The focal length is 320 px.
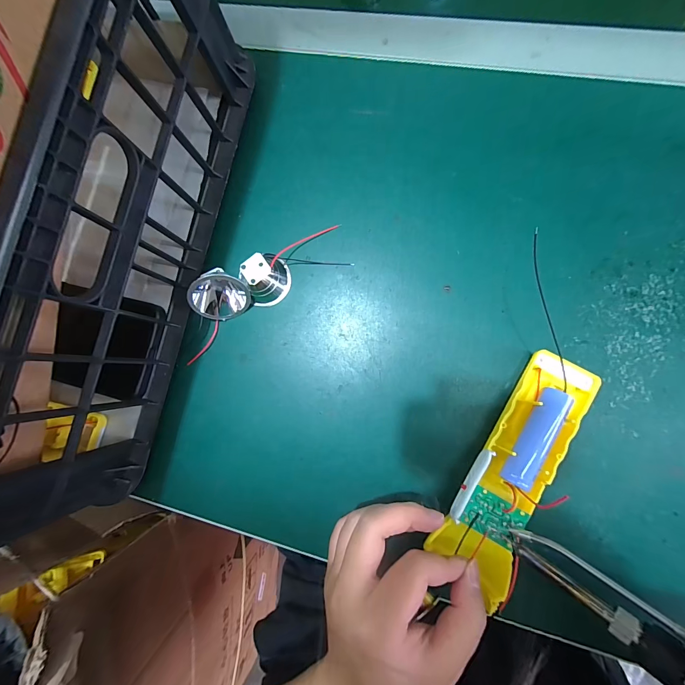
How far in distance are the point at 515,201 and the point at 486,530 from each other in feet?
0.768

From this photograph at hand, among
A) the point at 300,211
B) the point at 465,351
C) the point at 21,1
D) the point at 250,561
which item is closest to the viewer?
the point at 21,1

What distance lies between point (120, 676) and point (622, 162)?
2.109ft

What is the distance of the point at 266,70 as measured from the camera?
0.888ft

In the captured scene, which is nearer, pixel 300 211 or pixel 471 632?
pixel 471 632

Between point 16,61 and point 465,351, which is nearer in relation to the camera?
point 16,61

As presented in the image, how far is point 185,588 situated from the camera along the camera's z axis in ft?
1.475

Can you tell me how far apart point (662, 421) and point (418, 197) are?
0.767 feet

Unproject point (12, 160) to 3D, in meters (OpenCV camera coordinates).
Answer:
(-0.145, -0.080, 0.139)

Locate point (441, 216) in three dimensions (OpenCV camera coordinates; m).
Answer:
(0.078, -0.100, 0.250)

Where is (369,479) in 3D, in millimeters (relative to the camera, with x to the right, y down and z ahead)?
(20, 103, 236)

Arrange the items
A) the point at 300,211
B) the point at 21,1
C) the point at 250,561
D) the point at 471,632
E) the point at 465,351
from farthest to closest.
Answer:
the point at 250,561, the point at 300,211, the point at 465,351, the point at 471,632, the point at 21,1

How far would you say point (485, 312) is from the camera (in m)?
0.239

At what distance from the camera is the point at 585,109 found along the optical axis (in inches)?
9.54

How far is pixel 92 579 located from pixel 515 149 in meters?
0.559

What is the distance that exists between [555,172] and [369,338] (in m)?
0.189

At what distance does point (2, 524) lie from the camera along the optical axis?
0.170 metres

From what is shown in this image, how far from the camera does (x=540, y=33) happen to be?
250 mm

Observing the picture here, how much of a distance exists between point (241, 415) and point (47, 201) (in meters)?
0.178

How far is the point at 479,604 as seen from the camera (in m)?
0.180

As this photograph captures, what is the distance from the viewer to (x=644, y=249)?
0.226 meters

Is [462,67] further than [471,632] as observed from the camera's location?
Yes

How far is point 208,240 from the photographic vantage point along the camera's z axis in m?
0.264
